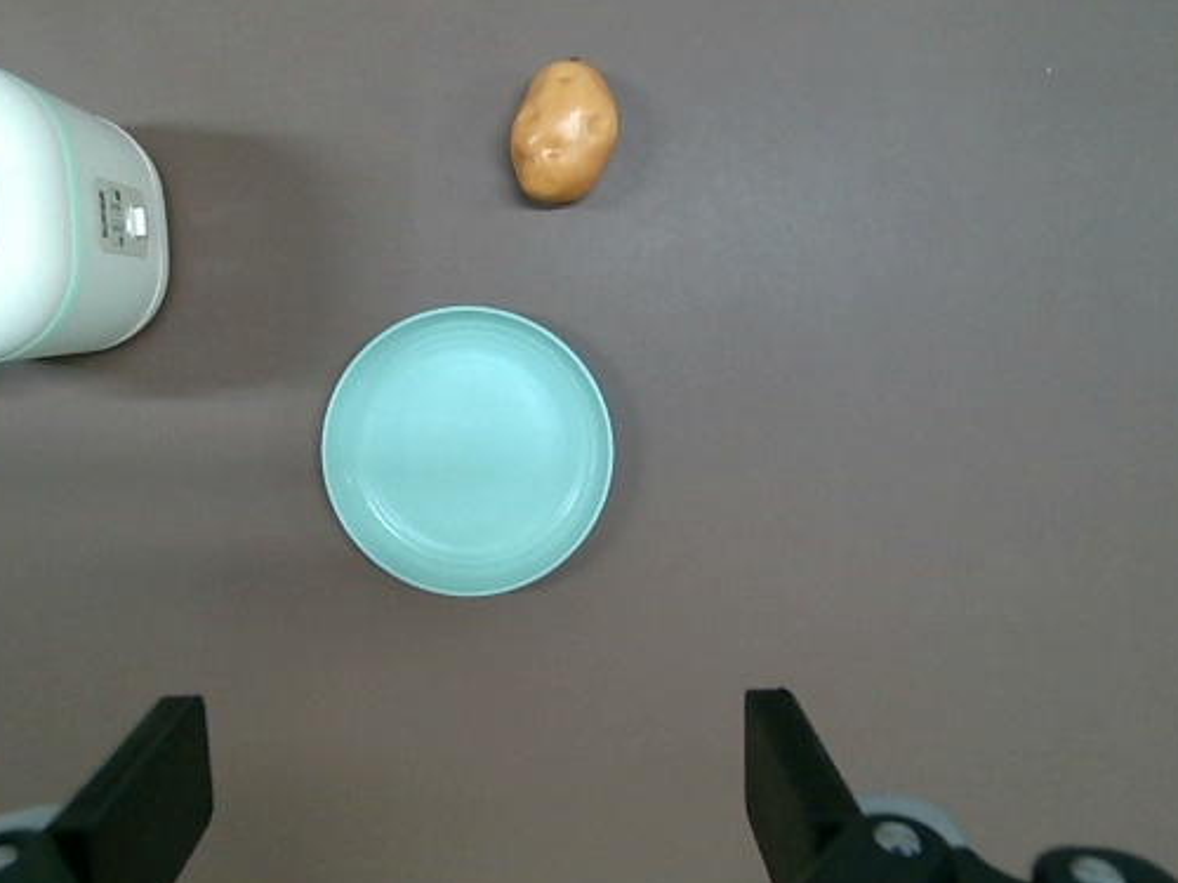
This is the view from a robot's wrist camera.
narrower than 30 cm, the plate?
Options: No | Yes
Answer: Yes
